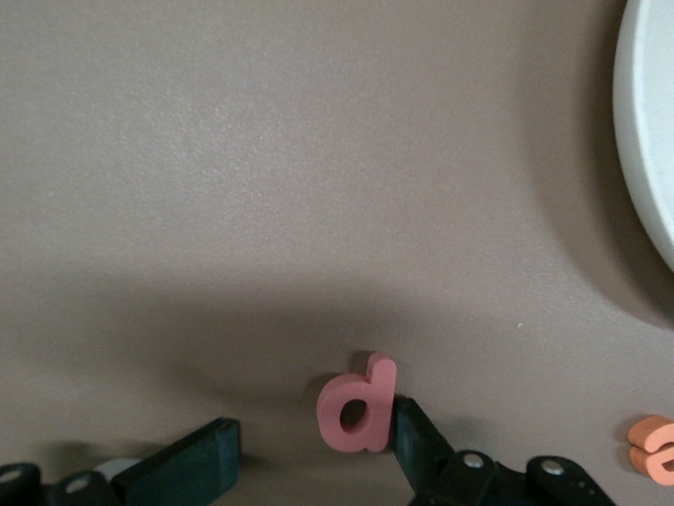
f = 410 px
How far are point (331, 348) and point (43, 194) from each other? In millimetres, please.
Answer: Estimated: 102 millimetres.
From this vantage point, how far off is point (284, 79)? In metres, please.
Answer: Close to 0.134 metres.
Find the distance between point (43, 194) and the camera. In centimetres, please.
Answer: The camera is 12.2 centimetres from point (43, 194).
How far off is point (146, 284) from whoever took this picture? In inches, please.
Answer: Around 5.1 inches.
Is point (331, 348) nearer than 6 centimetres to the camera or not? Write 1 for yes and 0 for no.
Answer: 0
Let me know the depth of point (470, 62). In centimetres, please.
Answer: About 14.5 centimetres.
